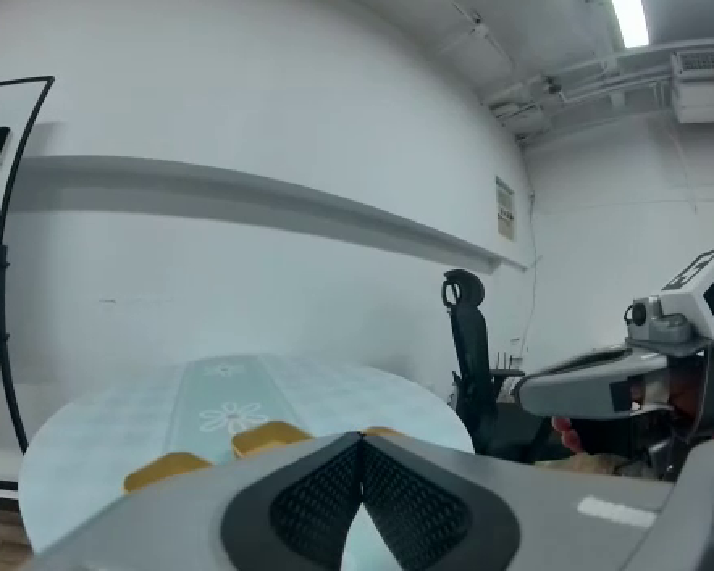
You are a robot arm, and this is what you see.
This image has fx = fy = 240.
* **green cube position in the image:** Green cube not visible
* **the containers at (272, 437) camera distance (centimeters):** 38
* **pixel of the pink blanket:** No pink blanket visible
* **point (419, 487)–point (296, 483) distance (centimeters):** 4
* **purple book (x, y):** No purple book visible
